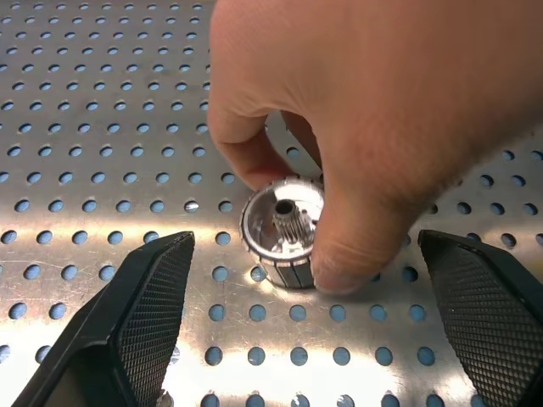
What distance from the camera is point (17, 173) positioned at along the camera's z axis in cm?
17.9

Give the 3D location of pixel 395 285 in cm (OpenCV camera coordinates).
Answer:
(5.3, 3.4, 14.0)

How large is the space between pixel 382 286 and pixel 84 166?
162mm

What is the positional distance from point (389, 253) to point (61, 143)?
0.188 meters

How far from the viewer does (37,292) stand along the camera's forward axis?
0.145 metres

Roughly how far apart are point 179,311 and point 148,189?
0.098 metres

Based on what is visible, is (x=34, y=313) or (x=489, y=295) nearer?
(x=489, y=295)

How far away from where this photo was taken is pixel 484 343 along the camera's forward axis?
0.239 ft

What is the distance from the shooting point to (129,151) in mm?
184

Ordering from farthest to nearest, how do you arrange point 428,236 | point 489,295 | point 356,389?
1. point 356,389
2. point 428,236
3. point 489,295

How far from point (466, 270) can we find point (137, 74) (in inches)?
8.56

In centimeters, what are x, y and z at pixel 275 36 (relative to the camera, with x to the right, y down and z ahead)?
(0.1, -3.2, 6.4)

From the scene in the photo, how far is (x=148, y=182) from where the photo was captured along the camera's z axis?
173 millimetres

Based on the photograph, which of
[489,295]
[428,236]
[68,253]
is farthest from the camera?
[68,253]

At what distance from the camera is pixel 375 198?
0.068m

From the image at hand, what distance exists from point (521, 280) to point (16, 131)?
24.4 centimetres

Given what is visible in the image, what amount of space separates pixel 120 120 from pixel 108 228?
7.2cm

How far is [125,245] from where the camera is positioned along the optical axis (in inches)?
6.14

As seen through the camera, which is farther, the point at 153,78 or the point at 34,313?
the point at 153,78

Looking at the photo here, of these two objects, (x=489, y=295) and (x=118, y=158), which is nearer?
(x=489, y=295)

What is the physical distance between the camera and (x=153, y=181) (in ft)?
0.568

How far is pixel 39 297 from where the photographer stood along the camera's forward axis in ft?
0.474

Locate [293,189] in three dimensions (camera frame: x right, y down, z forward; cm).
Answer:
(1.0, -0.6, 13.0)
